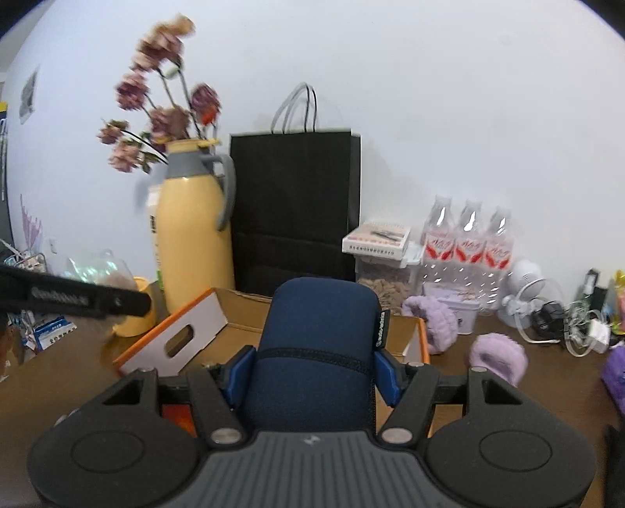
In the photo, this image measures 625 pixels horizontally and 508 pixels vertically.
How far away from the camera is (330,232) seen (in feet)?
1.666

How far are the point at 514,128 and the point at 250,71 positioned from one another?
0.590m

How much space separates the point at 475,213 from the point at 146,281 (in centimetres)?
63.3

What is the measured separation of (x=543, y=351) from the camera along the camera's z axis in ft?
1.323

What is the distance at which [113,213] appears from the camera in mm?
850

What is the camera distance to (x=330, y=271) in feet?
1.755

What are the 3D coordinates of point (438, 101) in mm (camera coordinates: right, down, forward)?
(247, -354, 452)

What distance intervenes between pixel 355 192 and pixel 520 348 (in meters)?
0.379

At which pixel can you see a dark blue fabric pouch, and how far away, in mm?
(320, 352), 125 mm

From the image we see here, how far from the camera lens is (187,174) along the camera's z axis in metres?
0.421

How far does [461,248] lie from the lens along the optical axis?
1.644 feet

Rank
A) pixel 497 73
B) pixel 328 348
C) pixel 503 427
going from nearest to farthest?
pixel 503 427, pixel 328 348, pixel 497 73

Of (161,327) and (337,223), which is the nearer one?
(161,327)

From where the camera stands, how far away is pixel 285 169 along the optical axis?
1.654 feet

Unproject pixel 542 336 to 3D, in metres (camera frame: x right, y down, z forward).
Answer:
(0.465, 0.111, 0.445)

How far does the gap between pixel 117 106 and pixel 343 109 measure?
2.574 feet

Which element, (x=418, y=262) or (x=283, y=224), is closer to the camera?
(x=418, y=262)

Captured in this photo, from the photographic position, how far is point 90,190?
85.9cm
